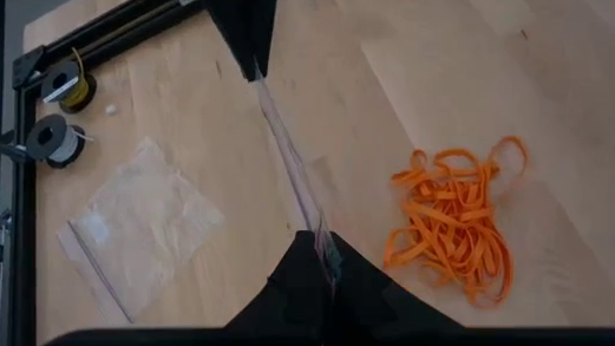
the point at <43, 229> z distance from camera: 18.9 in
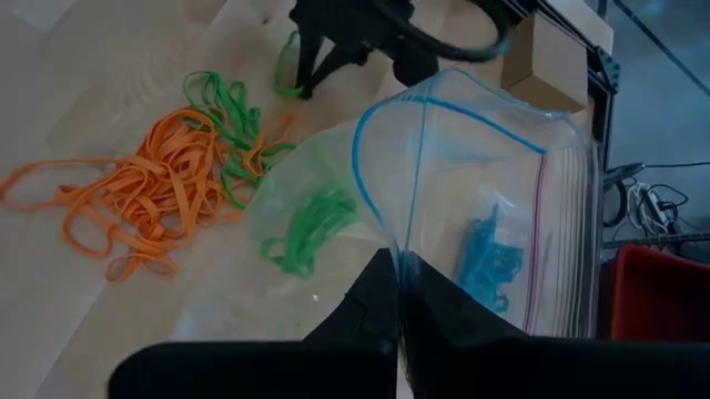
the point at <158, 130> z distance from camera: 11.0 in
